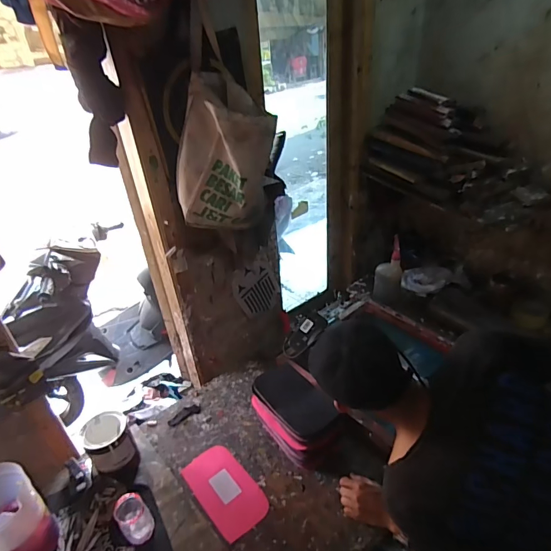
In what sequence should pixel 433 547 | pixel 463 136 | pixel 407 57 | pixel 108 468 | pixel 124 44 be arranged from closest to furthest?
pixel 433 547 → pixel 124 44 → pixel 108 468 → pixel 463 136 → pixel 407 57

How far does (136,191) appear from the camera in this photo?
1.062 metres

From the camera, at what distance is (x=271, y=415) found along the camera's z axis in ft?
3.393

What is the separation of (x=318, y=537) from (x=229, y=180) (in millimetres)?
810

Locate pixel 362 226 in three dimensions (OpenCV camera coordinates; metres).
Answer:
(0.356, -0.199, 1.626)

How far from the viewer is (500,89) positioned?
133.5 centimetres

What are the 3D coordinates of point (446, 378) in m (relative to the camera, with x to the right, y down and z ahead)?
(0.352, 0.213, 0.798)

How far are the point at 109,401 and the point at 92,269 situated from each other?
3.106ft

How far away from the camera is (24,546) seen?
793 mm

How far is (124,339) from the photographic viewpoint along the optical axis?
2.092 meters

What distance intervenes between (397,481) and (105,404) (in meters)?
1.784

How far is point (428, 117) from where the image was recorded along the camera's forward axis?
51.22 inches

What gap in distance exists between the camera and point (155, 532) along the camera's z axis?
0.861 m

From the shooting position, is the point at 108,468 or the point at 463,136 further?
the point at 463,136

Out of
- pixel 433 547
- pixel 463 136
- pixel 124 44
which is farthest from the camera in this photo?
pixel 463 136

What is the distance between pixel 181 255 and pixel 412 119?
35.09 inches

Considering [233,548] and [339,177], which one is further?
[339,177]

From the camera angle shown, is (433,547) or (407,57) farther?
(407,57)

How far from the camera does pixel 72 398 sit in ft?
6.276

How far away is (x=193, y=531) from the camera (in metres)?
0.862

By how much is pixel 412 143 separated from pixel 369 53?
31.6 cm

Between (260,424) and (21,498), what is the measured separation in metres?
0.567

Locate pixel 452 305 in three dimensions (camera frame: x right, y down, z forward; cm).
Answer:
(70.7, 12.3, 156.4)
